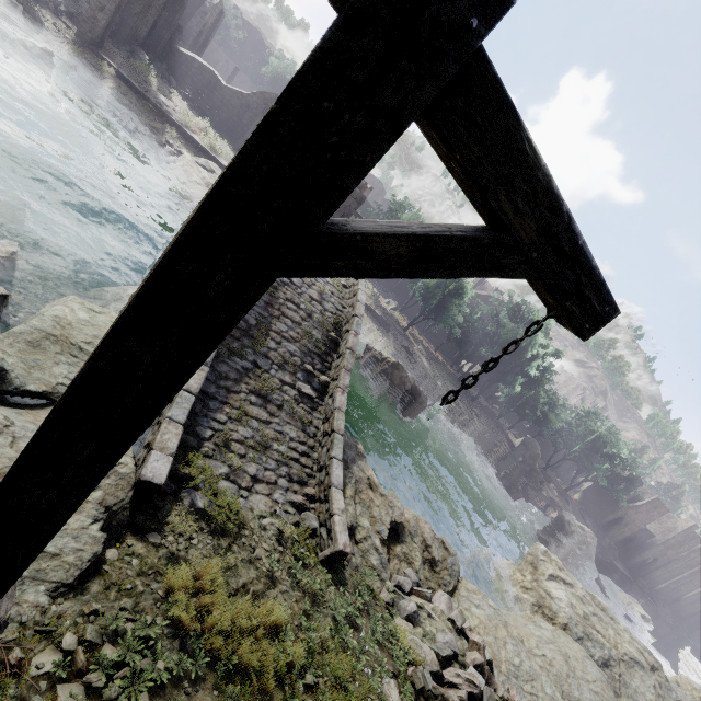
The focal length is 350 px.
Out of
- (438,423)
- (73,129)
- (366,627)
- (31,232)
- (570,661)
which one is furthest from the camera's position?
(438,423)

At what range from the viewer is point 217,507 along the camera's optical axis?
5707 mm

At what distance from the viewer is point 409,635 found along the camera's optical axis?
680 cm

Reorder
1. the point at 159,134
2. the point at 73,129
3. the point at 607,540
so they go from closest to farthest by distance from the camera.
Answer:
the point at 73,129
the point at 159,134
the point at 607,540

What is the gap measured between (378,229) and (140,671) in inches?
184

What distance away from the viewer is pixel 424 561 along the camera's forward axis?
973cm

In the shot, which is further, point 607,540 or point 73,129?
point 607,540

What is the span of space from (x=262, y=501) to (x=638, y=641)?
18043mm

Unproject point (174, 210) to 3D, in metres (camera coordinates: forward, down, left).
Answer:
(16.52, -6.58, 8.28)

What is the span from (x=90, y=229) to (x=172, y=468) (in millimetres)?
9991

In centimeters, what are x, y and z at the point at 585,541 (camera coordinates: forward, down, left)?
(3684, 2009, -2470)

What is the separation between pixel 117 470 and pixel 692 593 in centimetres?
9357

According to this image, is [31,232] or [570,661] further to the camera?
[570,661]

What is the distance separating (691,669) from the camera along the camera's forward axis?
159 ft

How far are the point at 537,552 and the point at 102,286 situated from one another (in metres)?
19.4

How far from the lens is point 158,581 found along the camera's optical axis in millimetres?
4352

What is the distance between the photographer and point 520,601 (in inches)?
557

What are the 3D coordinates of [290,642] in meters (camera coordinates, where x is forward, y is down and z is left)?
(4.67, 3.89, 0.80)

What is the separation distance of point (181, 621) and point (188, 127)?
27478 mm

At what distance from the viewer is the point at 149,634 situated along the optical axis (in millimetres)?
3672

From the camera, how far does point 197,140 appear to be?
73.1ft

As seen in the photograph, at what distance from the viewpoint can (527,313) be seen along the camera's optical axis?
41.1 metres

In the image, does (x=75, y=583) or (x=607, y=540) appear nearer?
(x=75, y=583)
